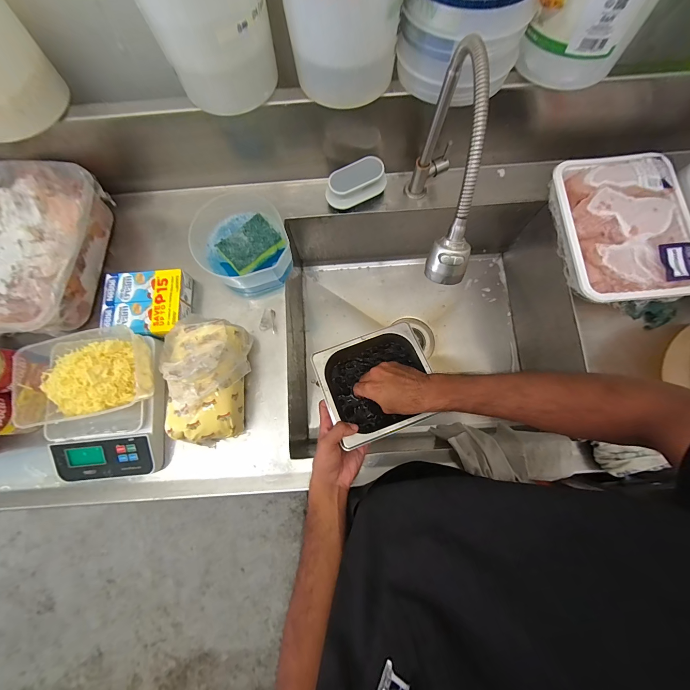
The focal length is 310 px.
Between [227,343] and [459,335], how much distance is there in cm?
52.3

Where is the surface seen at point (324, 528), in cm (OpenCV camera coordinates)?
(-2.7, 24.3, 40.9)

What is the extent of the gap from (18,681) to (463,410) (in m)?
1.841

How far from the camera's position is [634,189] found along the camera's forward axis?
19.92 inches

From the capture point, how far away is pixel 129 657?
114.1 centimetres

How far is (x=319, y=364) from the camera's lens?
1.617ft

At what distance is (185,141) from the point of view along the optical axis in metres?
0.588

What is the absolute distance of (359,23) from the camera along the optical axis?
1.150ft

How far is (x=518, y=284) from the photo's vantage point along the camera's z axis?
70.0cm

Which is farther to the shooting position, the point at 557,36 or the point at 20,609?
the point at 20,609

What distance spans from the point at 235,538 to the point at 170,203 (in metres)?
1.227

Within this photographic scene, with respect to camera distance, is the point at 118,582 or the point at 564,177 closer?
the point at 564,177

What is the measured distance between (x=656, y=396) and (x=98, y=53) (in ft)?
2.803

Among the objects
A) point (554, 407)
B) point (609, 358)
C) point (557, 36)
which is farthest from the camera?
point (609, 358)

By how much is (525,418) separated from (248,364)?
40.4cm

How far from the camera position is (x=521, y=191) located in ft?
1.907

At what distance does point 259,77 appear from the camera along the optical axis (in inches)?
16.35

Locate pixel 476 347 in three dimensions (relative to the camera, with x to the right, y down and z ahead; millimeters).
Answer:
(307, 7, 723)

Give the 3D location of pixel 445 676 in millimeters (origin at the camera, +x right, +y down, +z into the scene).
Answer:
(68, 222, 208)

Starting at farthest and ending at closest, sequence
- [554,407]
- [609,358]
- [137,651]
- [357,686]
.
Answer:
[137,651]
[609,358]
[554,407]
[357,686]

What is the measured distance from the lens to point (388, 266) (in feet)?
2.525

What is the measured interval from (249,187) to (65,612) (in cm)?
166.6

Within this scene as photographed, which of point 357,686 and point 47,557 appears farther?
point 47,557
